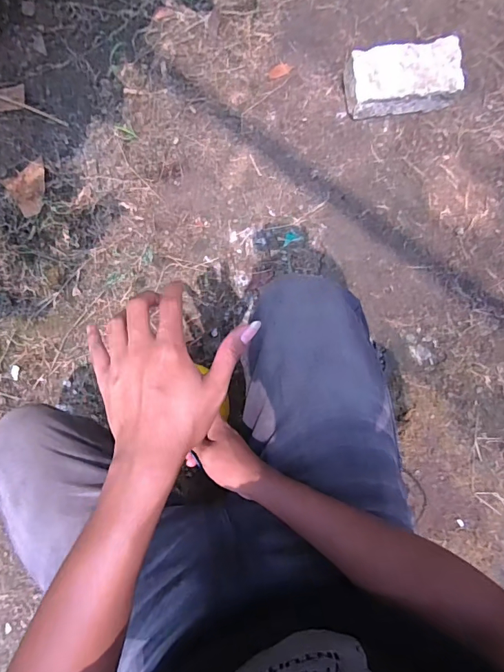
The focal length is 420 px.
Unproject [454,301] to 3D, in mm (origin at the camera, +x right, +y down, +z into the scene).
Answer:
(369, -62, 800)

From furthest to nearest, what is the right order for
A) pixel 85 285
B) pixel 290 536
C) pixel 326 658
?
1. pixel 85 285
2. pixel 290 536
3. pixel 326 658

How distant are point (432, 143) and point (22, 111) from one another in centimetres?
80.0

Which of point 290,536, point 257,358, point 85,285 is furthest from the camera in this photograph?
point 85,285

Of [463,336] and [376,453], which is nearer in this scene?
[376,453]

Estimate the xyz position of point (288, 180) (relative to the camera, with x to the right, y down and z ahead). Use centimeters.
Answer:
(6.9, -30.2, 84.2)

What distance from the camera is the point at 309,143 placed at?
849 millimetres

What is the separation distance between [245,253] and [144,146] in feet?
0.93

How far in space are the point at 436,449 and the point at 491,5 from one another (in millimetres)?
904

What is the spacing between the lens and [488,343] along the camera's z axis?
2.604 feet

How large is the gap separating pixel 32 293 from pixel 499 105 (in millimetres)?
981

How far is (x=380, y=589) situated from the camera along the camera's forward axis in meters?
0.37

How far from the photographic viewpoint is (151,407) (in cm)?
29.5

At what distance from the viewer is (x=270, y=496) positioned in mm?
430

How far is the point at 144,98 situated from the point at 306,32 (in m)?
0.35

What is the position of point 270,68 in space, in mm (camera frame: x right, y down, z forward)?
(34, -528, 860)

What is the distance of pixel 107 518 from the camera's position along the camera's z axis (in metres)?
0.28

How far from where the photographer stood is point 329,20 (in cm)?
88.8

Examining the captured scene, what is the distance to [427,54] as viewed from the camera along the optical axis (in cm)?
81.1

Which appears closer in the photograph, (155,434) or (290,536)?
(155,434)

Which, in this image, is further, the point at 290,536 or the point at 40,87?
the point at 40,87

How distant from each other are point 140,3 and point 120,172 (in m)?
0.34

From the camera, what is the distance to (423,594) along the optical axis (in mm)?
352
